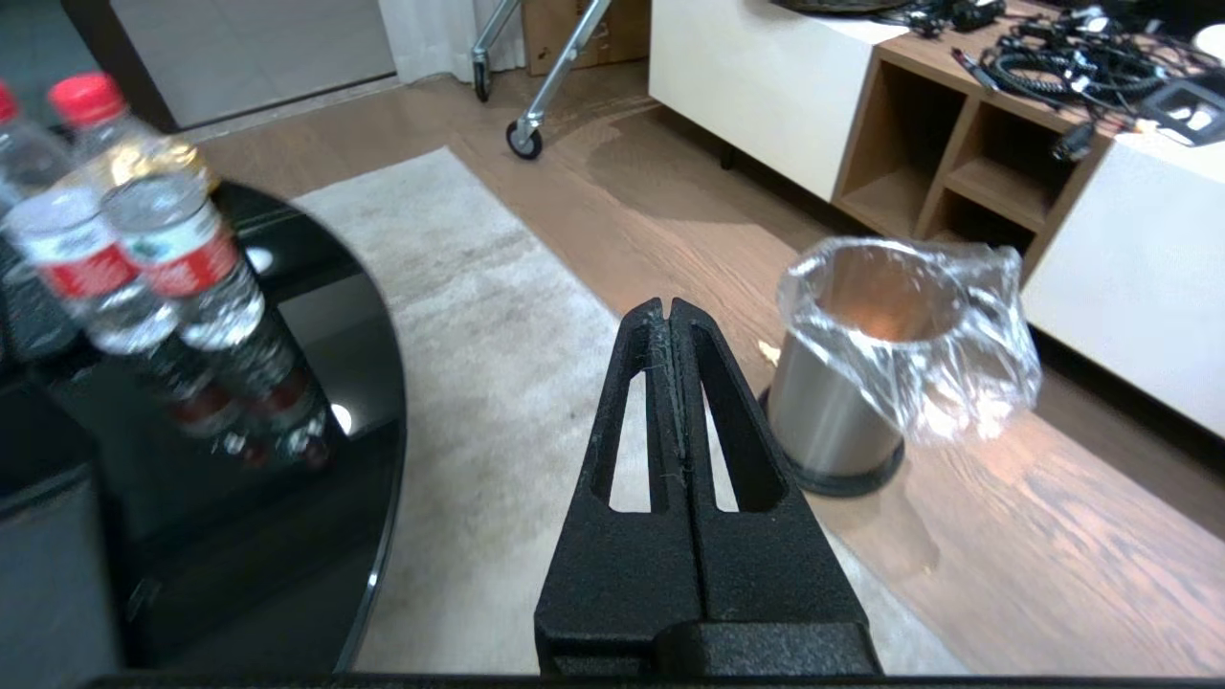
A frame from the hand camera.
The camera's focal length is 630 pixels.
Can I get the width of the trash bin at (907, 362)?
Answer: 299 mm.
